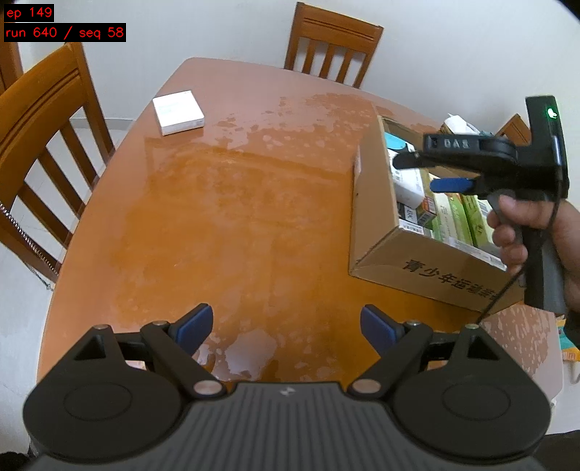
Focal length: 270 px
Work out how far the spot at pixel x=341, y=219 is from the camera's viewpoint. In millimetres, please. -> 370 mm
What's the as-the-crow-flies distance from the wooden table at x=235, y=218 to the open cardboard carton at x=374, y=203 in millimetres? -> 167 mm
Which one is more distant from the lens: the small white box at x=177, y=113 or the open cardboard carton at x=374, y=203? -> the small white box
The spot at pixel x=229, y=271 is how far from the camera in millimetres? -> 293 mm
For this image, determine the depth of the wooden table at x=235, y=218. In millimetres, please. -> 329 mm
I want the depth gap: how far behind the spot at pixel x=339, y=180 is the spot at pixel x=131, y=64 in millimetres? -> 585 mm
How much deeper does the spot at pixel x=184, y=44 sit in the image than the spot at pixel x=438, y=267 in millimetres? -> 668 mm
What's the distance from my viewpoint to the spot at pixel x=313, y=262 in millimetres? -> 325 mm
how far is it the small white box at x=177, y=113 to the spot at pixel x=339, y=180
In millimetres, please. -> 285 mm
